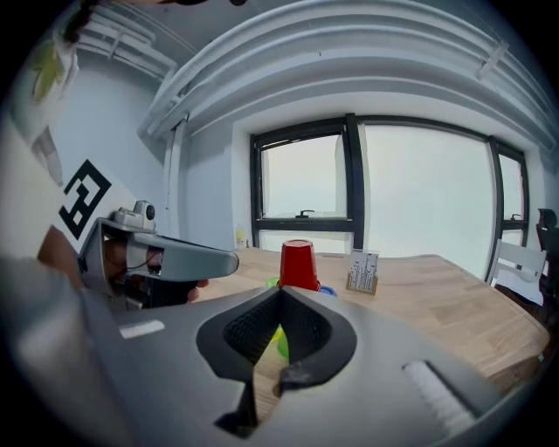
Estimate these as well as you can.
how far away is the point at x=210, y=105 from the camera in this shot I'd estimate 87.8 cm.
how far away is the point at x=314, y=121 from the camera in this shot I'd estimate 94.4 cm.
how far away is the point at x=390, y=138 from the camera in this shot I'd estimate 76.9 cm.
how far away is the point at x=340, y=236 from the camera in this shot I'd estimate 100.3 cm.
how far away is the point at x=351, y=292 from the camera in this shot I'd estimate 37.7 cm.
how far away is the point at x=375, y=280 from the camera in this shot I'd estimate 35.2 cm.
